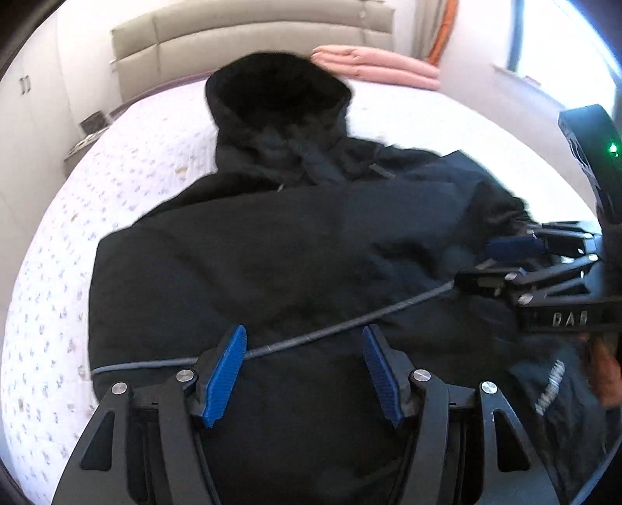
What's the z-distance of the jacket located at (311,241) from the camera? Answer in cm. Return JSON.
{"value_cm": 14.4}

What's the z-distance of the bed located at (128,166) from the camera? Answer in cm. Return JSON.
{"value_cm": 34.9}

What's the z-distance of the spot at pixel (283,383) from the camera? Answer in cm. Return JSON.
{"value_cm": 10.8}

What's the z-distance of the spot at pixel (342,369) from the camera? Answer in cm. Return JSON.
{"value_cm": 11.3}

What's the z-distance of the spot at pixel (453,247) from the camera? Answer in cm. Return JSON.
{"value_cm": 16.6}

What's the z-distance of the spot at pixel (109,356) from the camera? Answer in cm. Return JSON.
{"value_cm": 10.1}

